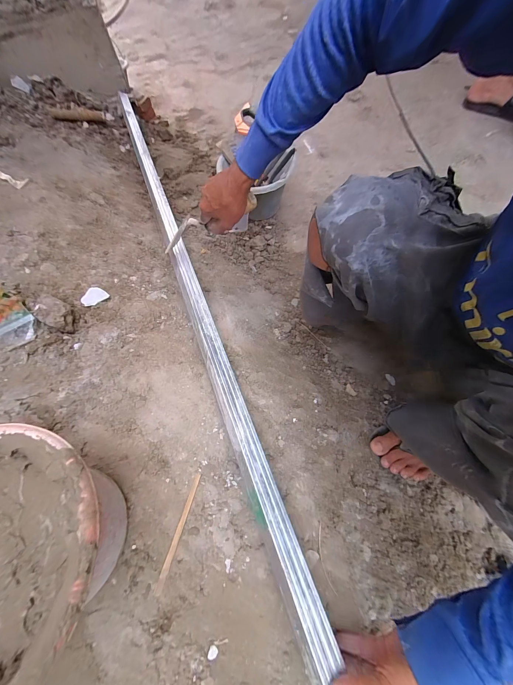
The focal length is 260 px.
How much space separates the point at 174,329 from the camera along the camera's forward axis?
616mm

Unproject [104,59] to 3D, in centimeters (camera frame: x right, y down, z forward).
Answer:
(-59.4, -111.0, 101.1)

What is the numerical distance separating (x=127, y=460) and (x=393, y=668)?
16.57 inches

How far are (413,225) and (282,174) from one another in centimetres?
60.4

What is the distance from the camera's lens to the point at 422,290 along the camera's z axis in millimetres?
336

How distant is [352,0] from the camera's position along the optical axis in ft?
0.819

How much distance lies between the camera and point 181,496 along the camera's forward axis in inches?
17.50

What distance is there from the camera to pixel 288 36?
1.310 meters

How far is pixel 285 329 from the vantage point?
0.718 metres

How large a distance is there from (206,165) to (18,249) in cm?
74.1

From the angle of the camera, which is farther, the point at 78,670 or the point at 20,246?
the point at 20,246

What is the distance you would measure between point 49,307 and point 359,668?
2.465 ft

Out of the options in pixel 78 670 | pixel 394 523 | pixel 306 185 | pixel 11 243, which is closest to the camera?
pixel 78 670

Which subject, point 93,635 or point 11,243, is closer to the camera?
point 93,635

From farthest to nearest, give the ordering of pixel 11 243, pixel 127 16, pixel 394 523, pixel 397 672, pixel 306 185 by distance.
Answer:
pixel 127 16 > pixel 306 185 > pixel 11 243 > pixel 394 523 > pixel 397 672

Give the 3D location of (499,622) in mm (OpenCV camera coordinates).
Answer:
(248, 285, 263)

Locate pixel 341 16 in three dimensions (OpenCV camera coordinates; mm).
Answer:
(85, -327, 259)

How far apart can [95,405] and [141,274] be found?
0.360m

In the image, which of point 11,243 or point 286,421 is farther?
point 11,243

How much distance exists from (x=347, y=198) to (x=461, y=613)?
474 millimetres

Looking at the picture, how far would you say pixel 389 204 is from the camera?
27.8 centimetres

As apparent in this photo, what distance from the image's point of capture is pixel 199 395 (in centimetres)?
51.6

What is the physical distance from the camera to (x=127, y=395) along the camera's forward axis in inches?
18.76
